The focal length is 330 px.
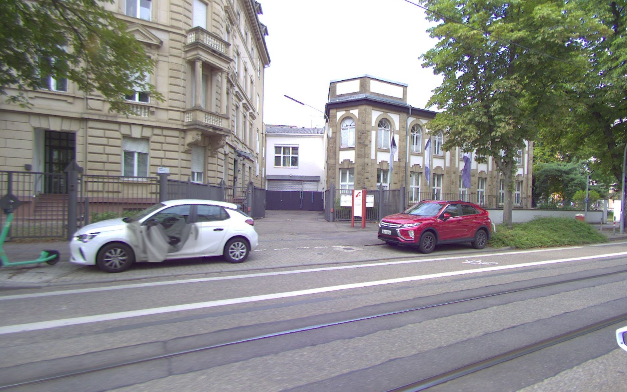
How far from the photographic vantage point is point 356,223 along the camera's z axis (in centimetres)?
1673

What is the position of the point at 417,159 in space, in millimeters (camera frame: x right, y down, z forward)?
(7930, -2665, 25148)

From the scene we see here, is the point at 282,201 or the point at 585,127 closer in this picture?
the point at 585,127

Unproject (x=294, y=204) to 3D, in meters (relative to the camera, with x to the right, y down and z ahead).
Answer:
(-2.08, 0.84, 36.21)

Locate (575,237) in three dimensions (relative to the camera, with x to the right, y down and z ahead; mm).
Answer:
(11613, 1764, 14587)

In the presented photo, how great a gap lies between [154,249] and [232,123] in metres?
19.0

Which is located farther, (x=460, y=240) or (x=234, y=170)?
(x=234, y=170)

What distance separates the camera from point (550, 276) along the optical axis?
662 centimetres

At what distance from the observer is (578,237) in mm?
14787

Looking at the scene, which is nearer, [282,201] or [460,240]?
[460,240]

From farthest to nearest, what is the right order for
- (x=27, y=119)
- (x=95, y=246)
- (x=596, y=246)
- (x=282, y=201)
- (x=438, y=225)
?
(x=282, y=201), (x=27, y=119), (x=596, y=246), (x=438, y=225), (x=95, y=246)

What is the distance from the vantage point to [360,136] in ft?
73.8

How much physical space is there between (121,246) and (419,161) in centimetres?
2246

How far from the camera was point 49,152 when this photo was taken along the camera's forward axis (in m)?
16.0

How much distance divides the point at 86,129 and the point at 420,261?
15.2m

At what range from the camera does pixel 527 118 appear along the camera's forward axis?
1310cm

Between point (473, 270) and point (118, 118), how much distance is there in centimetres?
1590

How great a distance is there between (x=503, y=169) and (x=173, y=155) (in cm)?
1534

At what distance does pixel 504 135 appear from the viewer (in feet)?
45.0

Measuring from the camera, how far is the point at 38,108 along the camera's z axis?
14097 mm

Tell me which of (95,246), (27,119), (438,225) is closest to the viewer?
(95,246)

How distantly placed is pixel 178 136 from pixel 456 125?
43.0 feet

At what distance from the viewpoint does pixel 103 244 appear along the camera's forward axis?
659 centimetres
